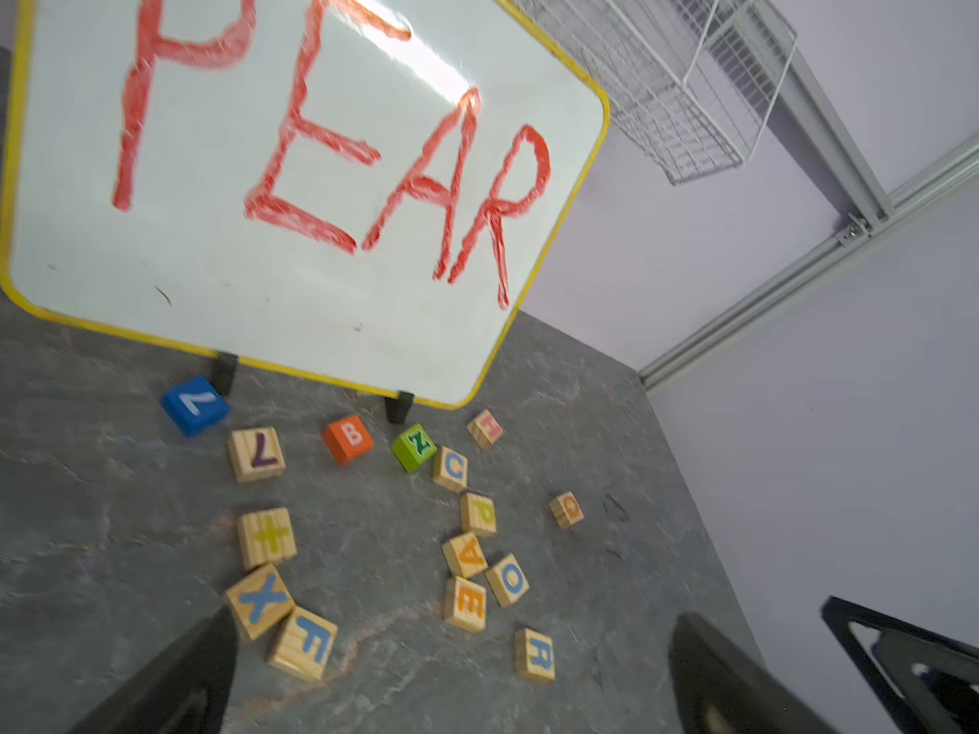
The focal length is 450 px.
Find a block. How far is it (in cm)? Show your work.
Position in the image: (308, 636)
Edges: (279, 633), (329, 656)
Span in the image = √((329 - 279)² + (656 - 633)²) = 55 px
Actual span ≈ 3.3 cm
Distance = focal length × actual span / span in the image = 450 × 3.3 / 55 = 27.0 cm
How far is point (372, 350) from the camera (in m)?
0.379
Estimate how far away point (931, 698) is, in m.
0.204
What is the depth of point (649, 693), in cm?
43.1
